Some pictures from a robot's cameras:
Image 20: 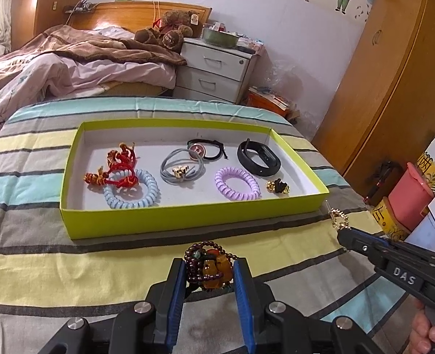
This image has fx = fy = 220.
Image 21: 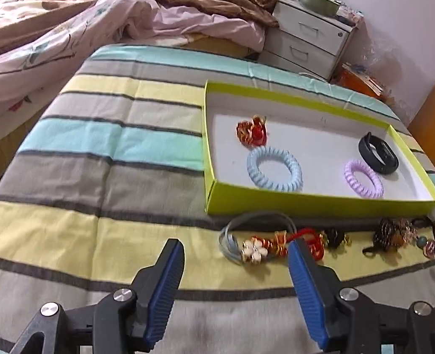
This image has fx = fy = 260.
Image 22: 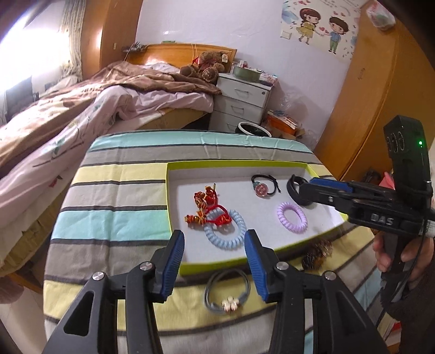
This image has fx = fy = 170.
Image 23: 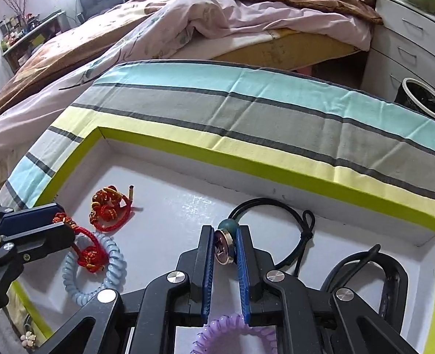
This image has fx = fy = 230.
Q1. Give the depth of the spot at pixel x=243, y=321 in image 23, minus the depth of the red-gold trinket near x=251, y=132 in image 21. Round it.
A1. -15cm.

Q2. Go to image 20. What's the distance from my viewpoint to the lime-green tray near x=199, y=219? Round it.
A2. 19cm.

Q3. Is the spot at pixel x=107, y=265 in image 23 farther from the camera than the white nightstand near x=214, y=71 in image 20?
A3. No.

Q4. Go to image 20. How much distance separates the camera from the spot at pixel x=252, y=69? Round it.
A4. 138cm.

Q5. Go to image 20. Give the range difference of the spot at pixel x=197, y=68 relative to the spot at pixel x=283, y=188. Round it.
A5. 92cm.

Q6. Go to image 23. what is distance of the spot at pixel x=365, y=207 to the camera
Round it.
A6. 11cm.

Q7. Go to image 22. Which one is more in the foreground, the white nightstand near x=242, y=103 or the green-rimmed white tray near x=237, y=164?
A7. The green-rimmed white tray.

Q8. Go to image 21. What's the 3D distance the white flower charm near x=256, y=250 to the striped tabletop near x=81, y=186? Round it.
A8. 13cm.

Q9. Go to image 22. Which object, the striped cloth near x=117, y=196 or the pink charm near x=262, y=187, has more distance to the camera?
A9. The pink charm.

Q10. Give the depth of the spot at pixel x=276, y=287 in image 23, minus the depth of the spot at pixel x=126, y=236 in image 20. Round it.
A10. -10cm.

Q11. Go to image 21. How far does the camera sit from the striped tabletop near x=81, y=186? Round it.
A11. 18cm.

